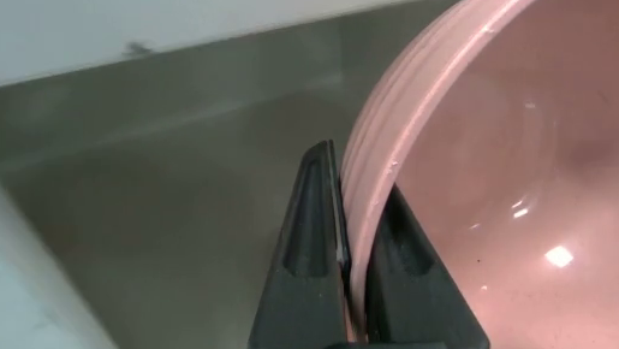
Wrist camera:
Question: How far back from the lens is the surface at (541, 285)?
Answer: It's about 15.0 cm away.

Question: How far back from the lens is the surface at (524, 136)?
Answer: It's about 14.9 cm away.

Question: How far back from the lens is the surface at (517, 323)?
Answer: It's about 14.6 cm away.

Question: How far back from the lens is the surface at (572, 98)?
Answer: It's about 14.1 cm away.

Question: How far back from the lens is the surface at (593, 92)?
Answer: It's about 13.8 cm away.

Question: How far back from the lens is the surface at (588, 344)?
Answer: It's about 13.9 cm away.

